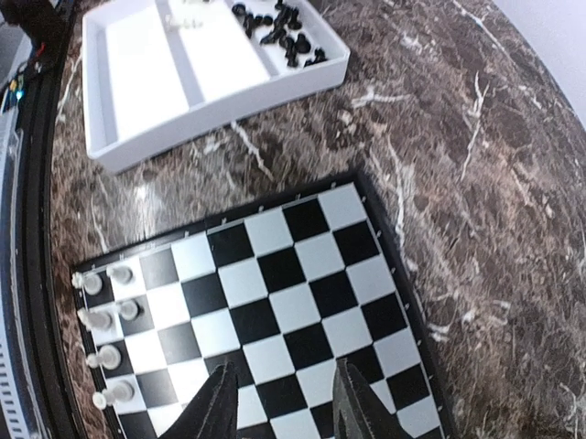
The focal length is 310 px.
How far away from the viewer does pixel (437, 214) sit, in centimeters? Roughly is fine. 27 centimeters
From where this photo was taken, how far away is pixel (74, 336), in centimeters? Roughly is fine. 24 centimeters
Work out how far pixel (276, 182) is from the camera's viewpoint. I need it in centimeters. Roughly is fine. 28 centimeters
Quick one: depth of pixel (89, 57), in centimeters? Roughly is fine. 30 centimeters
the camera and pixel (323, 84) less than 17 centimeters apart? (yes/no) no
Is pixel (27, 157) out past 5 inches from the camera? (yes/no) yes
